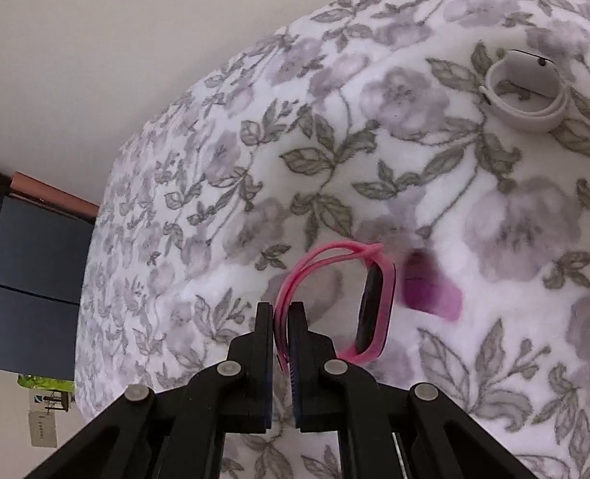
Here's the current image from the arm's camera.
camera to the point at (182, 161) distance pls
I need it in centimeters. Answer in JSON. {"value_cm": 37.8}
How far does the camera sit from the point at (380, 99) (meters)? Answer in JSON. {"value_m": 0.204}
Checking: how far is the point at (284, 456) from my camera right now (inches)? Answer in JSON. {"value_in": 6.8}
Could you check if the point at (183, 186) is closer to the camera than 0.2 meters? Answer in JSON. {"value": false}
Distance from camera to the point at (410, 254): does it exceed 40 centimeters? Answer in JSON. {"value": false}
